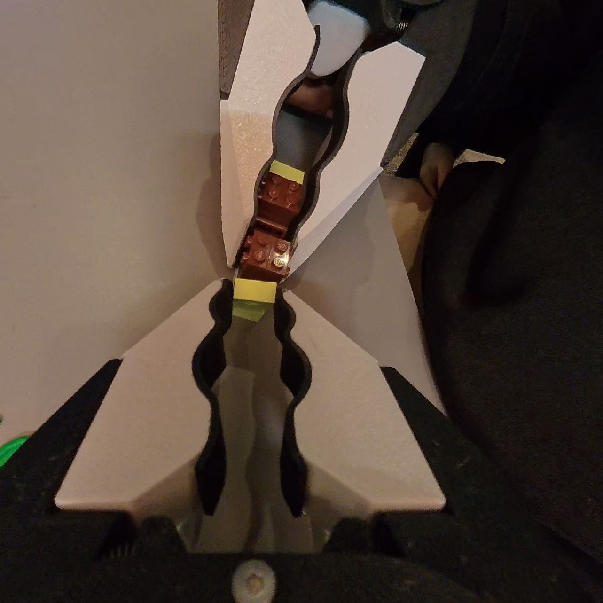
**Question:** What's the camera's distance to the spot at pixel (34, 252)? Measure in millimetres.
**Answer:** 142 millimetres from the camera.

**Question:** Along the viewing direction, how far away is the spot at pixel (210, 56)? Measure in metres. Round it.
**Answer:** 0.23 metres, roughly.

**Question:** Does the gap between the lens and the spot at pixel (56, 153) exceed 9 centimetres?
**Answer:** yes

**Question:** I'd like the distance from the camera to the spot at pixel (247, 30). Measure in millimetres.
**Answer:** The camera is 139 millimetres from the spot at pixel (247, 30).

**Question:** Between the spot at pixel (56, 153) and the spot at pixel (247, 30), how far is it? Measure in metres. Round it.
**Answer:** 0.10 metres

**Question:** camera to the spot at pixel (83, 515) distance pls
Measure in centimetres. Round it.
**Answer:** Somewhere near 6 centimetres.

